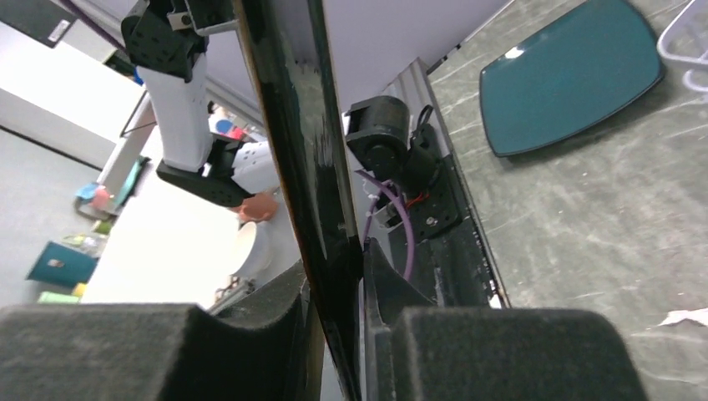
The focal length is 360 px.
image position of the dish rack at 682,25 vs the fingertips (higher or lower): higher
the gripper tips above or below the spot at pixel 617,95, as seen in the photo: below
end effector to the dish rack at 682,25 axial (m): 0.165
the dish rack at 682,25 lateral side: right
